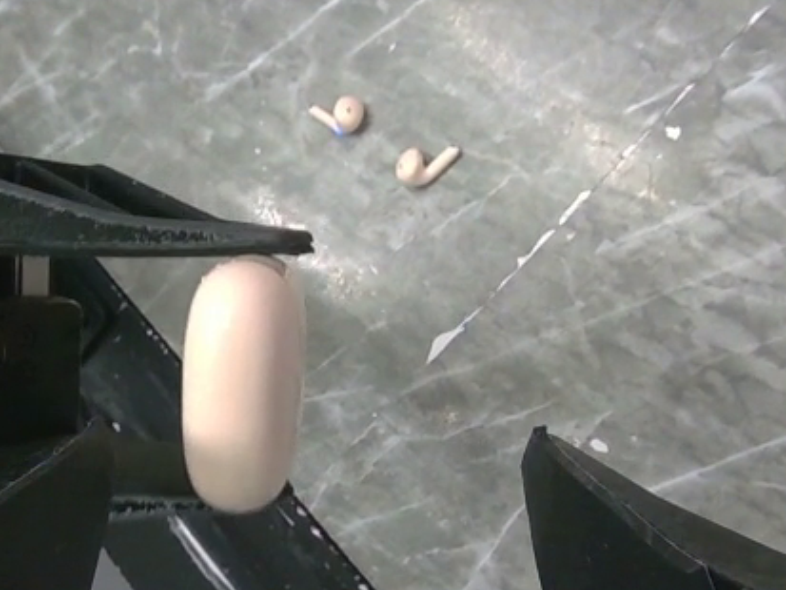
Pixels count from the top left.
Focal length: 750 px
[INFO] the earbud located at (413, 174) forward distance from tips along the tool axis (centimeters): 22.0
